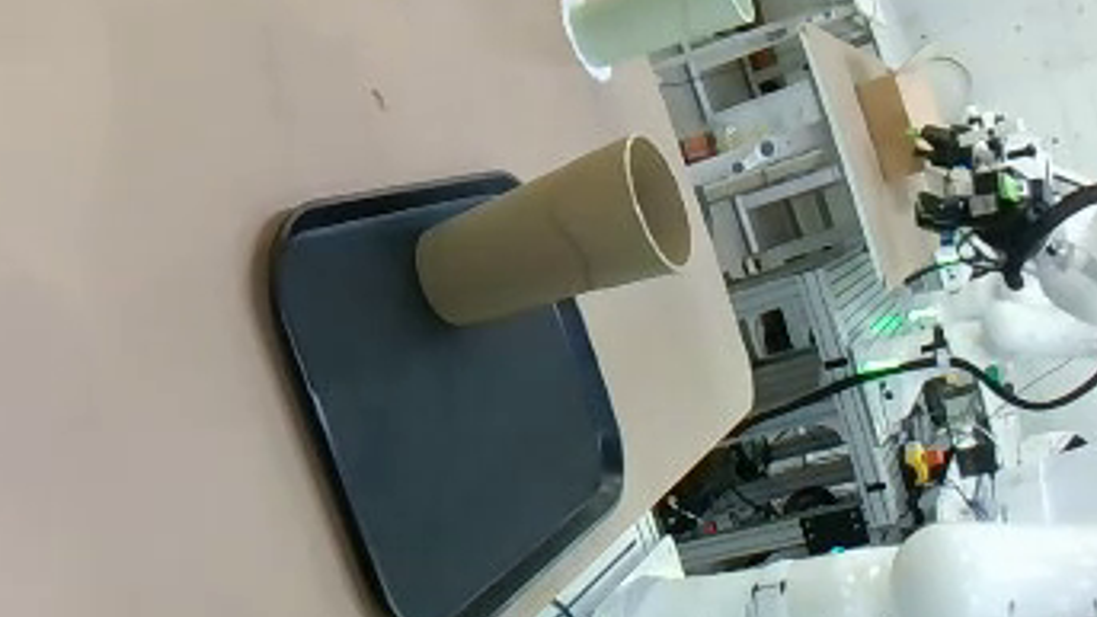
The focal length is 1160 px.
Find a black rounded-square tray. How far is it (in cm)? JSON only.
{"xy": [471, 455], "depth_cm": 73.4}
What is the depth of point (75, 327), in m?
0.48
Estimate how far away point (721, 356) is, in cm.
118.4
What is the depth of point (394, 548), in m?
0.64
